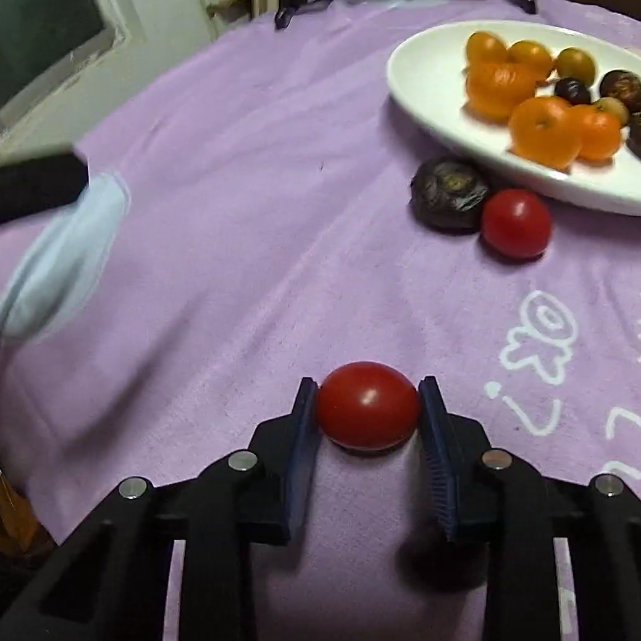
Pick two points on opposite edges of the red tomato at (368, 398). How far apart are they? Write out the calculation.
True span ≈ 3.0 cm
Edge pixels: (364, 453), (371, 361)
Span in pixels = √((371 − 364)² + (453 − 361)²) = 92 px
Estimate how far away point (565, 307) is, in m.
0.148
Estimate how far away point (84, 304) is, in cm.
17.9
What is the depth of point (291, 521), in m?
0.067
